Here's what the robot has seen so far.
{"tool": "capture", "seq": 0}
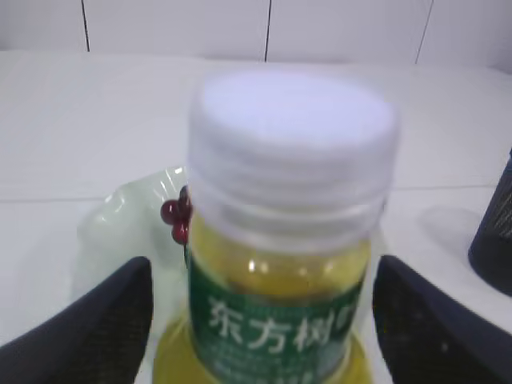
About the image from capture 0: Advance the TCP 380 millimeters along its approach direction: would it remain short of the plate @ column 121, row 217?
No
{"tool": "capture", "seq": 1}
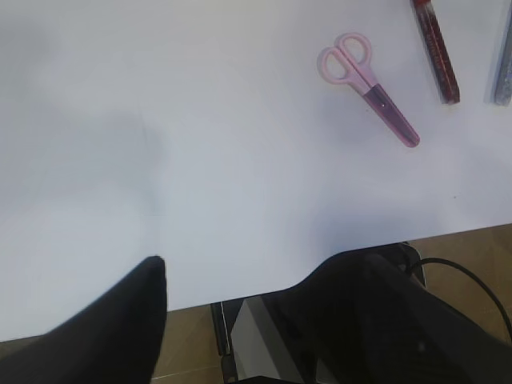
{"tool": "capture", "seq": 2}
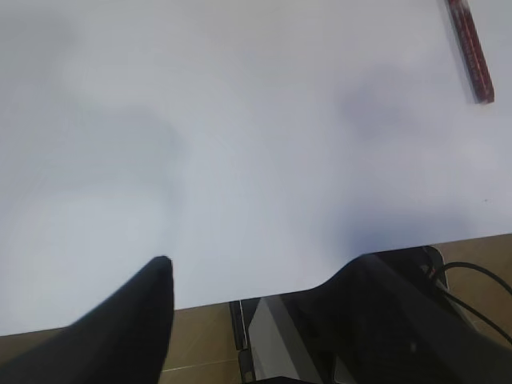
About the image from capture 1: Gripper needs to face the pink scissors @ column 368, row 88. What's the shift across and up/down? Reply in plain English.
102 millimeters to the right and 19 millimeters up, then it's aligned.
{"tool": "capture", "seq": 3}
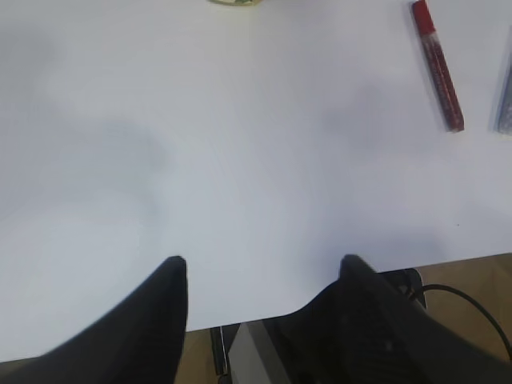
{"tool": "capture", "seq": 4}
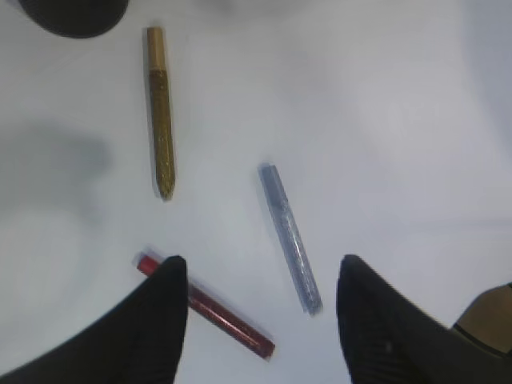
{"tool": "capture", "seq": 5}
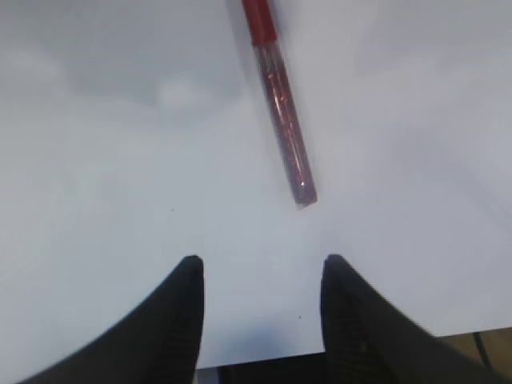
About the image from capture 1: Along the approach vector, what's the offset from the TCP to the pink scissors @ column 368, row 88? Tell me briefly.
Close to 278 millimeters.
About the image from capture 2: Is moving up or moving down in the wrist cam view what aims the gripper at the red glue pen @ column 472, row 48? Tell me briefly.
Up, as the camera sees it.
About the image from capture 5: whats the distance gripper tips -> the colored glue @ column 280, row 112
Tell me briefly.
About 123 millimeters.
